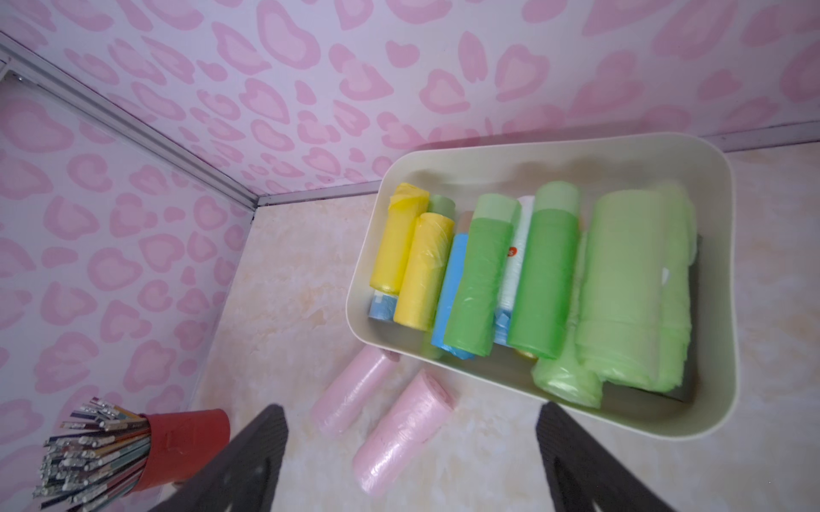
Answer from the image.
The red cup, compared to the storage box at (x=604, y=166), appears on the left side in the image.
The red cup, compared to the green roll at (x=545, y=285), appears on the left side in the image.
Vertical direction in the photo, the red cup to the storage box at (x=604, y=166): up.
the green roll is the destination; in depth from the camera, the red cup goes closer
